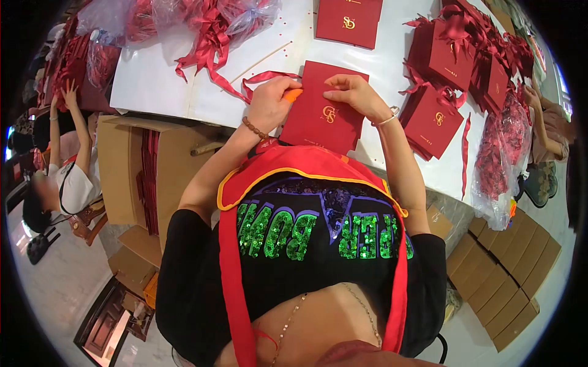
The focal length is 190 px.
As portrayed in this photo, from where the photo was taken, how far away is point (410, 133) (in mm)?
366

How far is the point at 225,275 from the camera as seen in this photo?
5.72 inches

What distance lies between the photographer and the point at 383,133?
286 millimetres

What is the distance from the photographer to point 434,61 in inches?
10.09

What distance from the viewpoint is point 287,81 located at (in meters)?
0.263

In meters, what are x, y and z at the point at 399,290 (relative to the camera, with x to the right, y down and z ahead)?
(0.099, 0.099, 0.138)

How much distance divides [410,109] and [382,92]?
7.8cm

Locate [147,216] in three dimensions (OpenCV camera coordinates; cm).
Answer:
(-73.1, 14.9, 72.0)

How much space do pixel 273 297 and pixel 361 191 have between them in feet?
0.454

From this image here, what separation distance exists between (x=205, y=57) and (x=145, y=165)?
2.020 ft

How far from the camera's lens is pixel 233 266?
0.147 m

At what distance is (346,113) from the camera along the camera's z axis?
1.066ft

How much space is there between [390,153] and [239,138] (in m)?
0.255

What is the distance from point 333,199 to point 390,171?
7.30 inches

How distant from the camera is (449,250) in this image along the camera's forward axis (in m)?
1.762

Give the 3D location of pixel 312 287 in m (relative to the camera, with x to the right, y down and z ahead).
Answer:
(0.016, 0.090, 0.148)

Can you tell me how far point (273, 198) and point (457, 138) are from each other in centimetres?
58.7

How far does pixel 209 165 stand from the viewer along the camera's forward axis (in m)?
0.291
